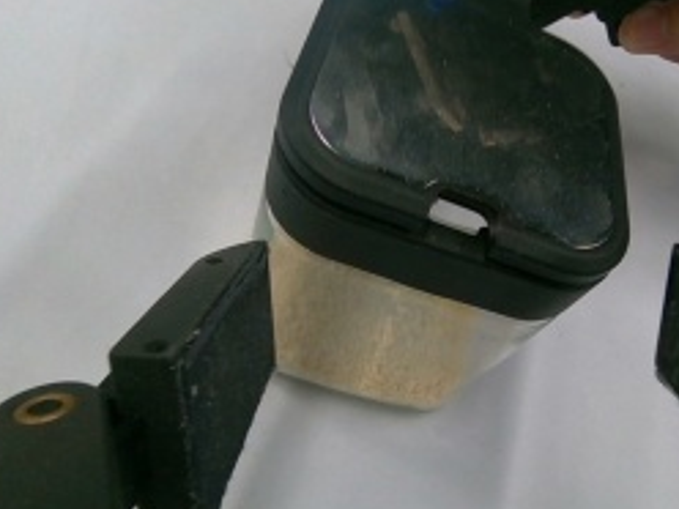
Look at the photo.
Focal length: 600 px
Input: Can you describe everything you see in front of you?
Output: A clear jar with a black, rounded-square lid holds a beige, powdery or grainy material and sits on a pale surface. Black gripper parts are visible at the lower left and the right edge. Part of a person's hand and something black show at the top right.
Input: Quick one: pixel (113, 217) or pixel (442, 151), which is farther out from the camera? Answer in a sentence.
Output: Comparing how far pixel (442, 151) and pixel (113, 217) are from the camera, the farther is pixel (113, 217).
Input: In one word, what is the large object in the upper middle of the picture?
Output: Jar
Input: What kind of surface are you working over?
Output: It is a plain white or pale grey surface with soft shading across it.
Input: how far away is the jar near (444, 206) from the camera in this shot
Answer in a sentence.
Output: Measured from the camera, the jar near (444, 206) is 4.7 in away.
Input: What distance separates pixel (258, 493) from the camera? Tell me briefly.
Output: The camera's distance to pixel (258, 493) comes out to 6.2 in.
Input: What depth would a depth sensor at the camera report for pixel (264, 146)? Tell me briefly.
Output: Looking through the camera, pixel (264, 146) is about 8.7 in away.
